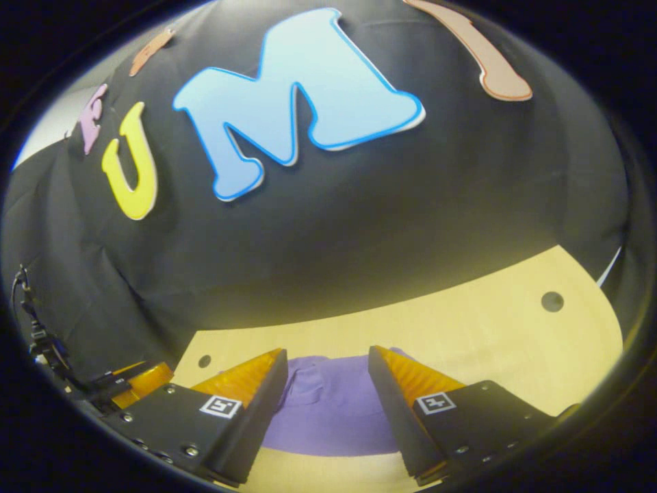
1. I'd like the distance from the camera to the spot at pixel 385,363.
11.0 centimetres
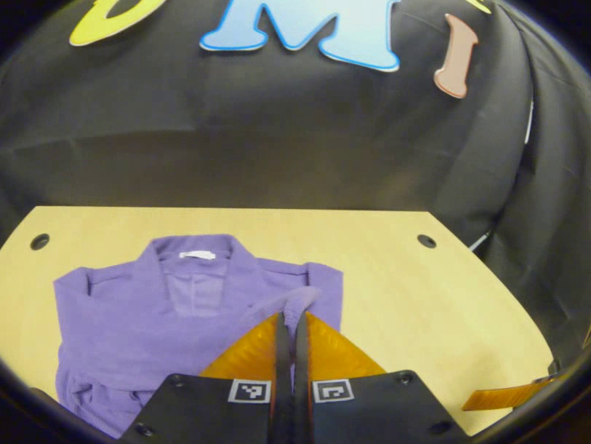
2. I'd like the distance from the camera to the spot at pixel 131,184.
43.3 centimetres
